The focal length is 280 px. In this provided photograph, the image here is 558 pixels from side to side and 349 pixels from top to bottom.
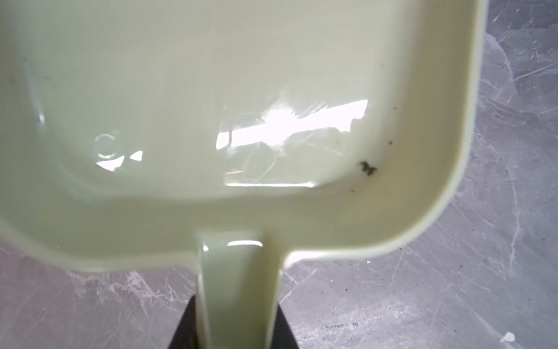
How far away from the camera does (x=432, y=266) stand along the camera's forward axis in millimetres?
282

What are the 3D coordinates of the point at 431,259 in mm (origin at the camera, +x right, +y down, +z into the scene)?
(130, 68, 282)

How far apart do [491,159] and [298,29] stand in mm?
299

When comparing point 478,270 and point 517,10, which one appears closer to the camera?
point 478,270

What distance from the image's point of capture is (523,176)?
0.311 meters

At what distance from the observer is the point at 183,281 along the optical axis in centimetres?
23.7

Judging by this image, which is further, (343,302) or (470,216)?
(470,216)

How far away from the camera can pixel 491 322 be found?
0.286 m

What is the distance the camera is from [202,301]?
0.226ft

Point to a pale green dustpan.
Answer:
(210, 53)

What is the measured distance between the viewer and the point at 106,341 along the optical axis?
220 mm

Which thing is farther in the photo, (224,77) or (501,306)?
(501,306)

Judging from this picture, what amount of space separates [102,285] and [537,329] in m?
0.370

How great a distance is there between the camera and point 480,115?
0.311m

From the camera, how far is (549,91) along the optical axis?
0.329m

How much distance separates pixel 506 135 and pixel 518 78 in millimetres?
61

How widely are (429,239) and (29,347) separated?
1.135 ft

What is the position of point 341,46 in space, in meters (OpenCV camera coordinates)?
(0.018, -0.035, 0.084)
